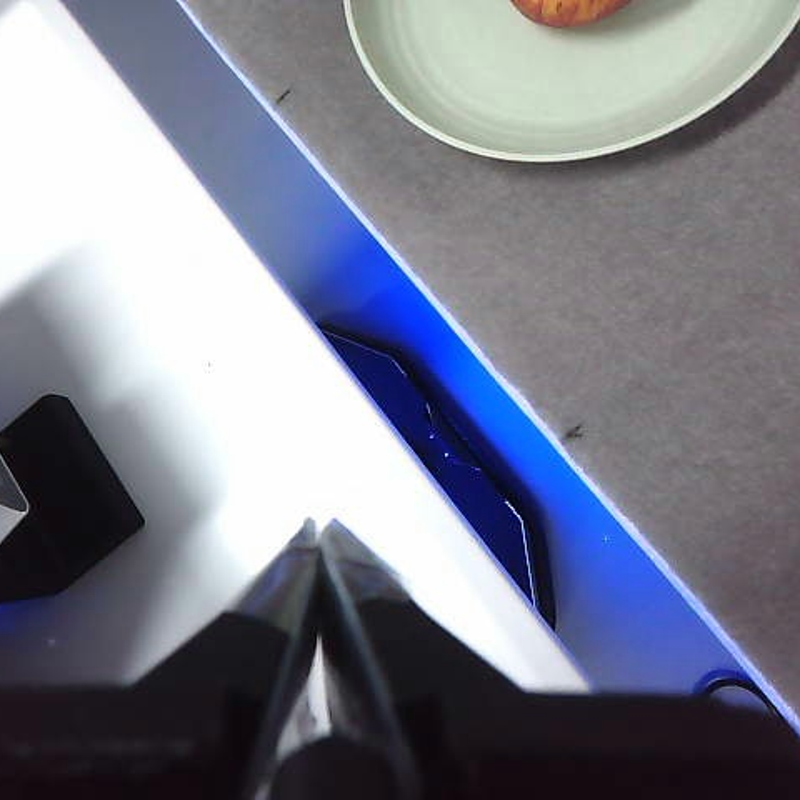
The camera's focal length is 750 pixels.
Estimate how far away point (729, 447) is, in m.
0.301
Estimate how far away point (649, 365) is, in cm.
31.4
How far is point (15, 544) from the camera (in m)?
0.351
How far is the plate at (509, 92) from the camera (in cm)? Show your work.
Actual size ≈ 15.5 cm
Edge pixels: (372, 81), (749, 81)
Size in pixels = 749 - 372 = 377 px
Depth = focal length · actual size / size in pixels = 750 · 15.5 / 377 = 30.8 cm
